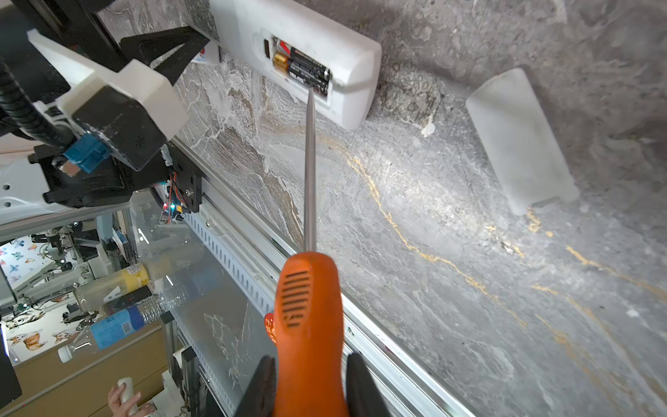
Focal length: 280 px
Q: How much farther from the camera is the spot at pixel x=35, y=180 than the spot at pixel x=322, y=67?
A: The spot at pixel x=35, y=180 sits 0.13 meters further back.
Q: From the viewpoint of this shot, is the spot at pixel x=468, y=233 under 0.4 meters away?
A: Yes.
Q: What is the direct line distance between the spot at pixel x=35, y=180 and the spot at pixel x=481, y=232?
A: Around 0.45 meters.
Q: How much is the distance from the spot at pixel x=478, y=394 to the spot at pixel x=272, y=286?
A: Approximately 0.21 meters.
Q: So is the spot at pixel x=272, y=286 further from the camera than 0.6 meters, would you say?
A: No.
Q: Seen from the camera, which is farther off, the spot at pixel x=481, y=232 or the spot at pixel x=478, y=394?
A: I'd go with the spot at pixel x=478, y=394.
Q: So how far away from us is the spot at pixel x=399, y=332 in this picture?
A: 0.22 meters from the camera.
